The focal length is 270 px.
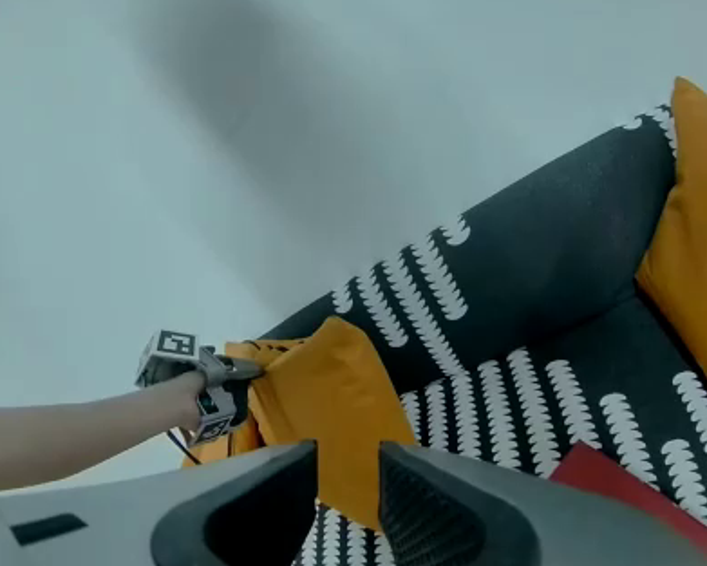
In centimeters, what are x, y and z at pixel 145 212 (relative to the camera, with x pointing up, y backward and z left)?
(17.0, -52.7, 47.0)

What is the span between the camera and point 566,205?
1.327 feet

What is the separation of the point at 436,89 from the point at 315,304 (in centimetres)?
48.9

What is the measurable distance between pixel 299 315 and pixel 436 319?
1.066 ft

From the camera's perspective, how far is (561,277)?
0.443m

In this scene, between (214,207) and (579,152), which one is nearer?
(579,152)

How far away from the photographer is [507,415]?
0.444m

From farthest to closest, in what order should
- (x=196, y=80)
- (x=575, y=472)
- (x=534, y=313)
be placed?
(x=534, y=313) > (x=196, y=80) > (x=575, y=472)

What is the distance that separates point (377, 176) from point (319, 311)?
1.044 feet

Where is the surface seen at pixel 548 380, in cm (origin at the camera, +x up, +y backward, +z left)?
(-17.8, -43.7, -37.4)

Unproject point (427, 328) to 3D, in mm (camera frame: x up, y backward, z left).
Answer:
(-92, -545, -153)

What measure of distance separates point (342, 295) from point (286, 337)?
8.02 inches

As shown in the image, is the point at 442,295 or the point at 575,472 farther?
the point at 442,295

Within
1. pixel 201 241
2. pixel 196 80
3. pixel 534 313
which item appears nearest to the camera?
pixel 196 80

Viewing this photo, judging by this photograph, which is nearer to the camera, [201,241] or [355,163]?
[355,163]

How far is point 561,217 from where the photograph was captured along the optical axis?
412 millimetres

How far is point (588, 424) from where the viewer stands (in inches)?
13.05

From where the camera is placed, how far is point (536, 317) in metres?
0.487

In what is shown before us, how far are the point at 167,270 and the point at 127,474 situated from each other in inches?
56.66

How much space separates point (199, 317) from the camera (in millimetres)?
708

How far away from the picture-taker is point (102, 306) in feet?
2.350

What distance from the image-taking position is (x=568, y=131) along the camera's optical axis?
0.388m

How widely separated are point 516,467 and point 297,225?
1.967ft
